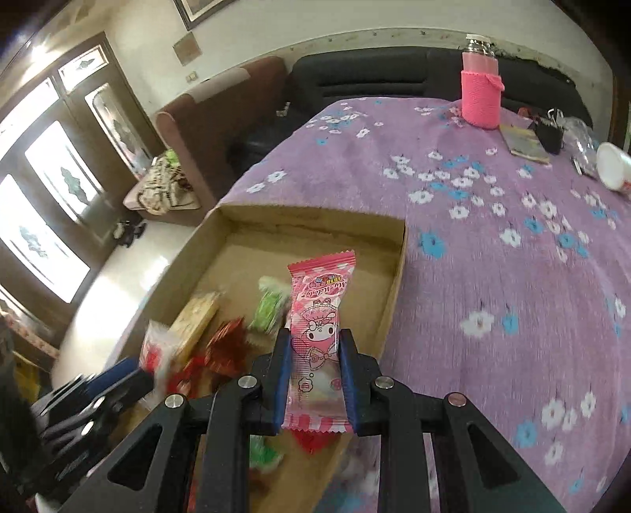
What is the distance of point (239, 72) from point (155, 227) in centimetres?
173.0

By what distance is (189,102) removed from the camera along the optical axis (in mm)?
835

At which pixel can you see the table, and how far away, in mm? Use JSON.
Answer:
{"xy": [492, 276], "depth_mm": 161}

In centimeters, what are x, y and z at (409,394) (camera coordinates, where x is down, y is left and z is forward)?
(4.0, -3.2, 6.8)

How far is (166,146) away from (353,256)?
335.6cm

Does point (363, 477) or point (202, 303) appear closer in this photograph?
point (363, 477)

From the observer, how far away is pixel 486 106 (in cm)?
26.2

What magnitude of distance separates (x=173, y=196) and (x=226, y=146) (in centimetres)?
51.0

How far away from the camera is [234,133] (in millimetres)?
1126

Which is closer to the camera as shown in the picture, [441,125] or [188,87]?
[441,125]

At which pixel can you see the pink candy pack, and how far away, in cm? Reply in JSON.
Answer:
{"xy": [319, 335], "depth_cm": 11.1}

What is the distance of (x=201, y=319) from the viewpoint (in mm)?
194

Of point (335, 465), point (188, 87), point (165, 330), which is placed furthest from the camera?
point (188, 87)

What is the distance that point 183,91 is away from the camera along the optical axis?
169.2 centimetres

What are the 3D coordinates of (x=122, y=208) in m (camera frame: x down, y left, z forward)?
(-0.752, 2.232, 2.146)

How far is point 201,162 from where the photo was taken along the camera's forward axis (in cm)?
105.6

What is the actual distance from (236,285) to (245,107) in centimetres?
133.5

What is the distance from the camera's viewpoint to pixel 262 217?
0.241 metres

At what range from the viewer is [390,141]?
31.2 centimetres
